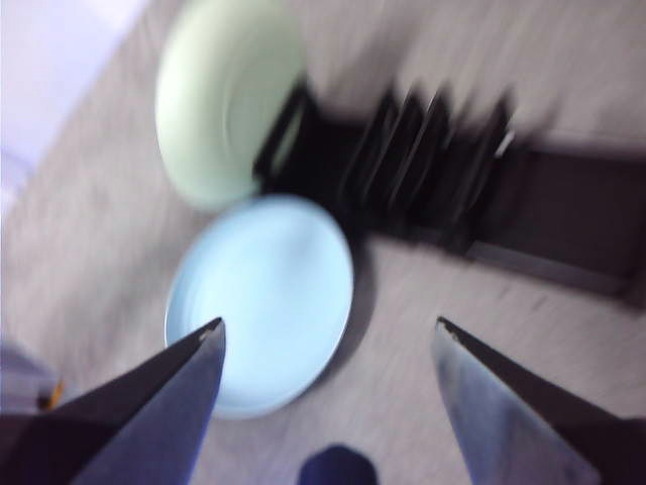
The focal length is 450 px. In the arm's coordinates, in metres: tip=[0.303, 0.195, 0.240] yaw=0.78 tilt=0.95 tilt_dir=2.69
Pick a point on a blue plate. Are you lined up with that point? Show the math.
Blue plate: pixel (263, 297)
Spot straight below the gripper: (465, 428)
Offset right in the picture ≈ -0.176 m
Offset up in the picture ≈ 0.125 m
Picture right, in the arm's axes = (cos(yaw), sin(yaw)) = (cos(0.78), sin(0.78)) = (0.711, 0.703)
Picture up, in the arm's axes = (-sin(yaw), cos(yaw)) = (-0.703, 0.711)
Move = offset right * picture right + offset up * picture up = -0.176 * (0.711, 0.703) + 0.125 * (-0.703, 0.711) = (-0.213, -0.035) m
Target = tip + move = (0.303, 0.195) + (-0.213, -0.035) = (0.090, 0.160) m
Distance to move = sqrt((-0.213)^2 + (-0.035)^2) = 0.216 m
Lined up (within 0.02 m)? 0.216 >= 0.02, so no
